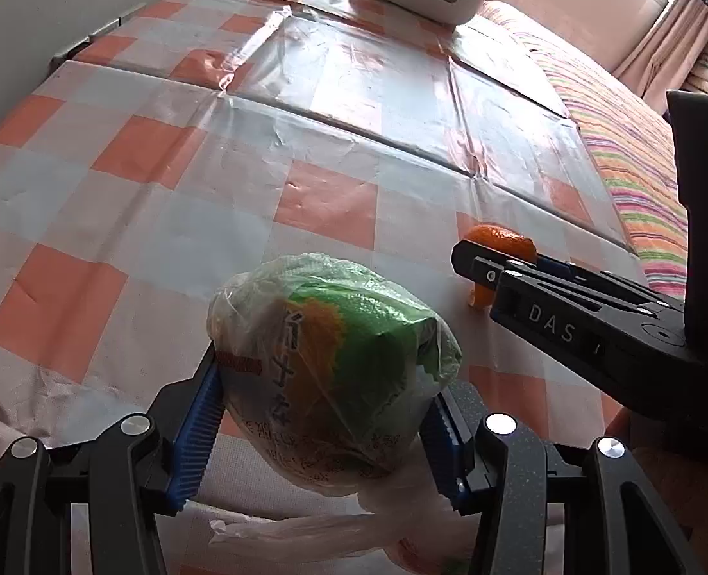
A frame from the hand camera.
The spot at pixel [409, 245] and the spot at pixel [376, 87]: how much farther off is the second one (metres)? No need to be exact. Approximately 0.10 m.
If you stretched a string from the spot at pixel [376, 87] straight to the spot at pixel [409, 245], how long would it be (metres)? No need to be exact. Approximately 0.18 m.
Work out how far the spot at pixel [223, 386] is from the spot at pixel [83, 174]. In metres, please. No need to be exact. Approximately 0.16 m.
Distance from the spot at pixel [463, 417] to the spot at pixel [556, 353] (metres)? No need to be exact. Approximately 0.05 m.
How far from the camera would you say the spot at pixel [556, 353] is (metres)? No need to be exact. Approximately 0.11 m.
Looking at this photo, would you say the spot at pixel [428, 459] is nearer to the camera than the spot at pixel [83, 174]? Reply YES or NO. YES.
